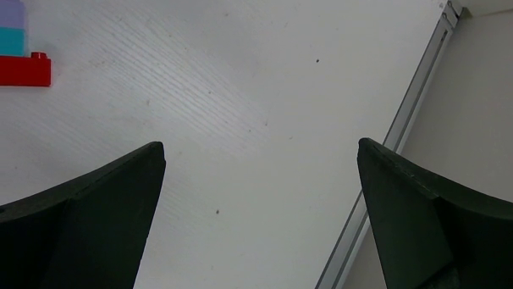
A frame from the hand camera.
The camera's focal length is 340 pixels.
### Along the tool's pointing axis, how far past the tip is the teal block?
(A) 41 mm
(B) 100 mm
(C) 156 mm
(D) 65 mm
(B) 100 mm

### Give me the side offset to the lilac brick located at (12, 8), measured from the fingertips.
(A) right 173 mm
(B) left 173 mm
(B) left 173 mm

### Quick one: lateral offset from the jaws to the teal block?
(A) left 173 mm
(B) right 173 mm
(A) left 173 mm

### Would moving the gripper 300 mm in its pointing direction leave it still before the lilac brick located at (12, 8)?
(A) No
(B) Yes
(A) No

